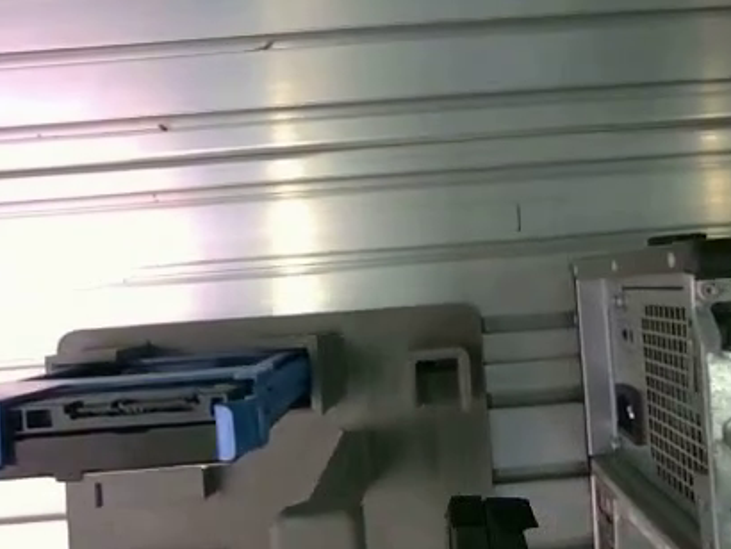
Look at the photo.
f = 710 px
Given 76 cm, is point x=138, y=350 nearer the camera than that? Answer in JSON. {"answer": true}
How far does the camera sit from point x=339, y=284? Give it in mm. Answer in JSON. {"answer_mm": 374}
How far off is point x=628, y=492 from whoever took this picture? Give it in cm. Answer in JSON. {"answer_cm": 29.1}
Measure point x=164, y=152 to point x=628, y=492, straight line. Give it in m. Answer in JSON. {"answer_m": 0.283}
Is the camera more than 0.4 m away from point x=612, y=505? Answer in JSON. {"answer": false}
